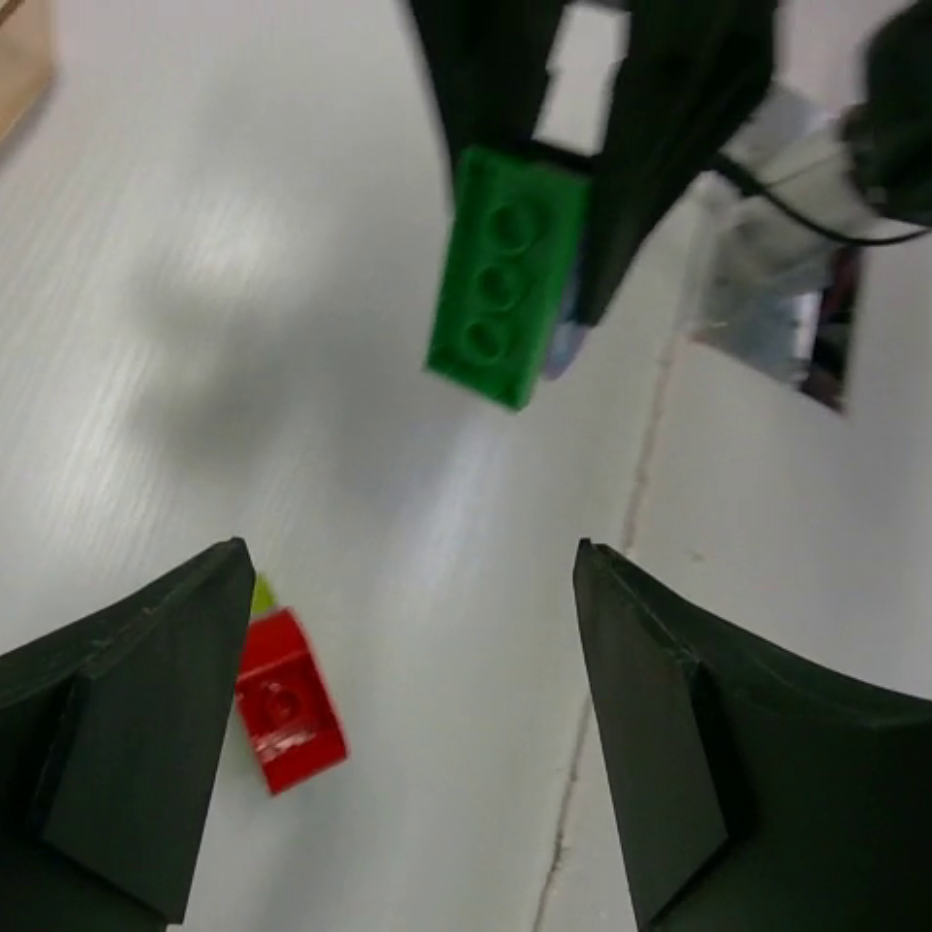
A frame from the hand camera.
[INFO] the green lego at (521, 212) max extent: 2.4 in
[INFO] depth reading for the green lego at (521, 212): 7.3 in
